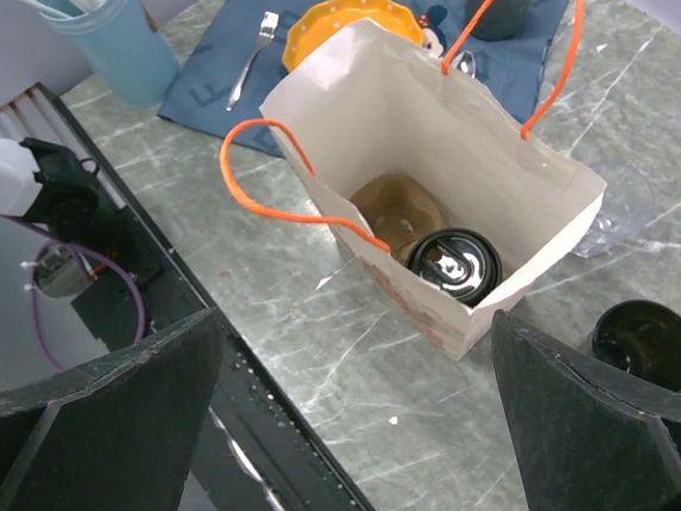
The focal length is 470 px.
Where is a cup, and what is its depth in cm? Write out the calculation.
Location: (114, 36)
Endpoints: (84, 55), (140, 2)
Size in the image = sqrt((140 - 84)**2 + (55 - 2)**2) = 77 px
True size ~ 9.7 cm
Distance from the camera = focal length * true size / size in the image = 470 * 9.7 / 77 = 59.2 cm
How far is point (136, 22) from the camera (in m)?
0.587
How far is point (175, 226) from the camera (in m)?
0.612
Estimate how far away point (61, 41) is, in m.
0.689
